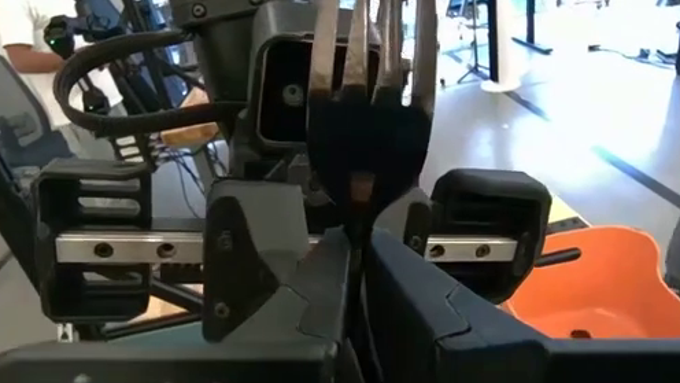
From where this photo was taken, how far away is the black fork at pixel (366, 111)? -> 0.09 m
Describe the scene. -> A fork is held upright between dark gripper jaws, with another black mechanical device with a metal rail just behind it. An orange container sits to the right, and part of a person in a light top is visible at the upper left. The background is a bright indoor space with a pale floor.
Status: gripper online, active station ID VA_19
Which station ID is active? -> VA_19
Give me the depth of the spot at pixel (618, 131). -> 2.71 m
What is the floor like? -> The floor is pale and shiny, with dark lines across it.
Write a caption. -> A robotic gripper holds a fork upright in a bright indoor workspace.
